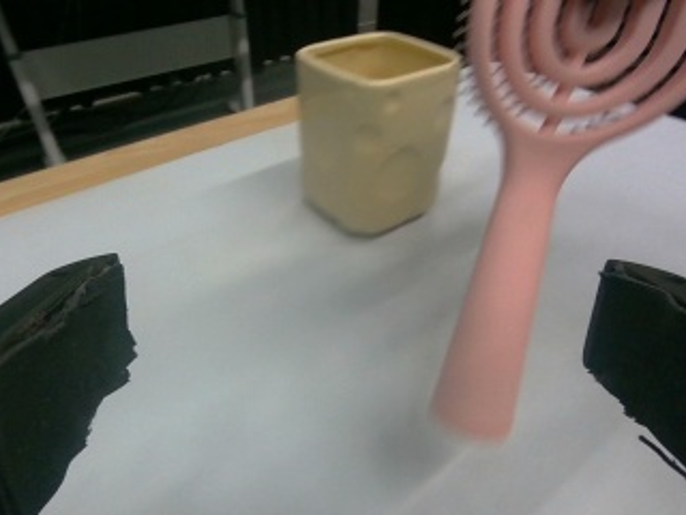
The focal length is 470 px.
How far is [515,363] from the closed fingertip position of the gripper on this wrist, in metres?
0.080

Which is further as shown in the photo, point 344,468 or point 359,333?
point 359,333

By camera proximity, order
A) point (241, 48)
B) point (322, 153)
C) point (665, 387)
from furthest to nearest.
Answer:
point (241, 48)
point (322, 153)
point (665, 387)

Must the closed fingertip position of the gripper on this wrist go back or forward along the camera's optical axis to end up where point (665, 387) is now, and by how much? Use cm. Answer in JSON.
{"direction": "back", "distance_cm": 3.6}

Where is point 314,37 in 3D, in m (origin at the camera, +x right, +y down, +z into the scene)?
(-0.141, -1.039, 2.182)

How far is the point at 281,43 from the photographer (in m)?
2.097

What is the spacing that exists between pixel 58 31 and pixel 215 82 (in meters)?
0.817

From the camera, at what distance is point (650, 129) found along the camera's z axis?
0.480 m

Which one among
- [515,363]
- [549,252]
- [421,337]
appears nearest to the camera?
[515,363]

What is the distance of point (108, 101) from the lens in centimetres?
193.7

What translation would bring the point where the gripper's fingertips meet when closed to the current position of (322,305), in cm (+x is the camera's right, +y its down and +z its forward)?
(-1.5, 2.2, 16.4)

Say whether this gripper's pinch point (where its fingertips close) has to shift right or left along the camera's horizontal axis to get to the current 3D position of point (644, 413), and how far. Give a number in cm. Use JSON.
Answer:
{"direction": "right", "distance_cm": 4.8}

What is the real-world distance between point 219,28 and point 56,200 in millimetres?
1548

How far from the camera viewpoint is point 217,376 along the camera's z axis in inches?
9.25

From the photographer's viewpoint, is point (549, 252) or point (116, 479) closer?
point (116, 479)

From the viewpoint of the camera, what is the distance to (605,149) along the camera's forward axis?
44.4 cm

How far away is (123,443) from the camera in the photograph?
20.5cm

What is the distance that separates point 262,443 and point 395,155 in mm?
179

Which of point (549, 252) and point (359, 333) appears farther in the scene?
point (549, 252)

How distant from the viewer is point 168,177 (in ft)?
1.248

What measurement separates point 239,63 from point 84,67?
543 millimetres

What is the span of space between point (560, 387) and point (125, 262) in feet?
0.878

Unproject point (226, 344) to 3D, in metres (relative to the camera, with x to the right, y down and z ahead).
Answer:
(-0.065, 0.048, 0.251)

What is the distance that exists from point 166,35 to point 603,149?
61.19 inches

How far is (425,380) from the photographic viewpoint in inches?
9.48

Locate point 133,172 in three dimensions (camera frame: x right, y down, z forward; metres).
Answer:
(-0.196, -0.079, 0.421)

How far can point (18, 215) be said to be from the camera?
0.333 metres
